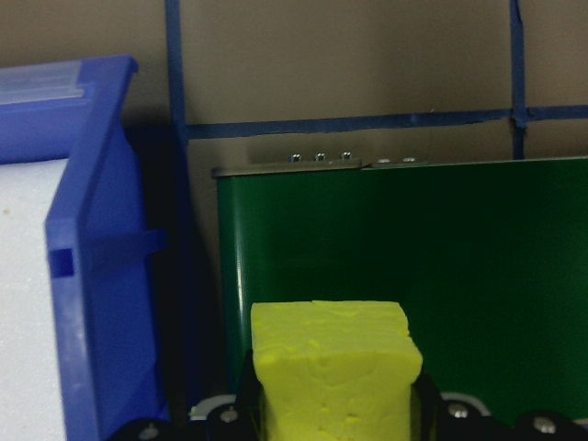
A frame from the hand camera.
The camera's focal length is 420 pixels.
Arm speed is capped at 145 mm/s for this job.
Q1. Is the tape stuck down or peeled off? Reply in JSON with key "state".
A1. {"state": "stuck down"}

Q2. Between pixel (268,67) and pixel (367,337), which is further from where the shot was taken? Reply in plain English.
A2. Of pixel (367,337) and pixel (268,67), the one sitting further away is pixel (268,67).

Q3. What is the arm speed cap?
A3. 145 mm/s

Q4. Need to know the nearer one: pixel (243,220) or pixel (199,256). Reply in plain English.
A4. Of pixel (199,256) and pixel (243,220), the one nearer the lens is pixel (243,220).

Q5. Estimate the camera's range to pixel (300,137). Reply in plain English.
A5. The depth of pixel (300,137) is 27 centimeters.

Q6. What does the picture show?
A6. A yellow block sits at the bottom in front of a dark green panel-like object, with a blue plastic container on the left and a brown surface marked with strips of blue tape.

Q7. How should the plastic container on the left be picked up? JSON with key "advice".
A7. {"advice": "Grip it firmly by its rim and keep it level so nothing inside shifts."}

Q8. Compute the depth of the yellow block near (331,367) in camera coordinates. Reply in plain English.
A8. The z-distance from the camera to the yellow block near (331,367) is 13 centimeters.

